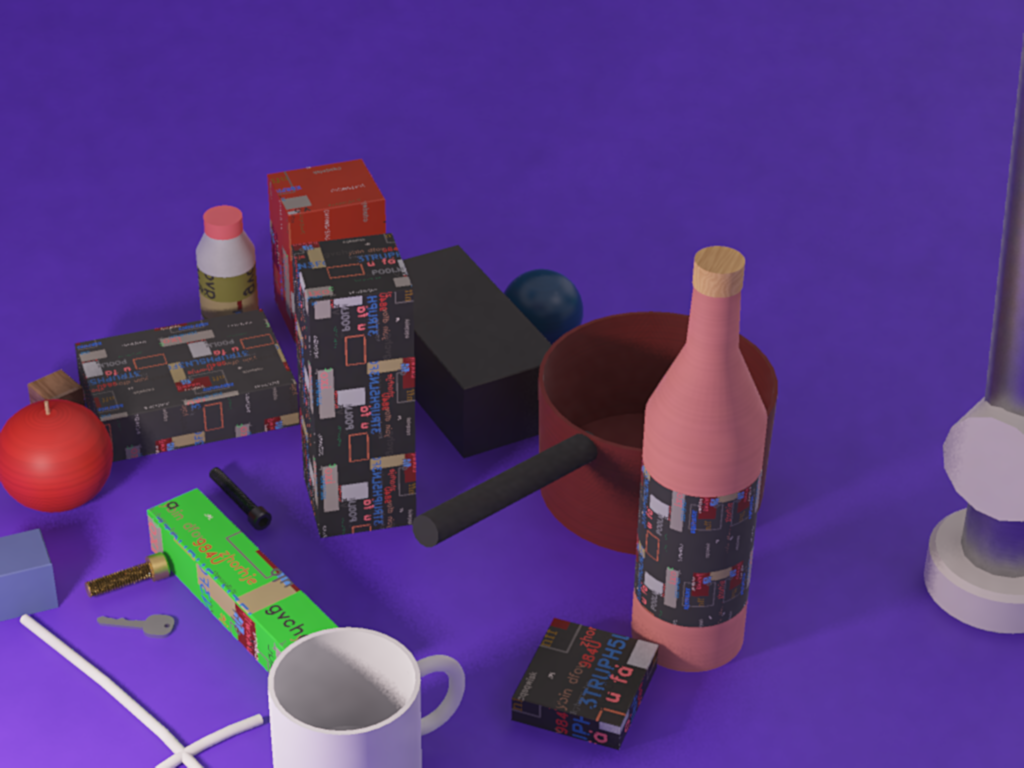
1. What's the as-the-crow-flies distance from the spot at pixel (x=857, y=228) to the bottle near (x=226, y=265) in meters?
0.56 m
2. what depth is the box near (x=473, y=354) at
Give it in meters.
1.60 m
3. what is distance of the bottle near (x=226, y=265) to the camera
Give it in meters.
1.68 m
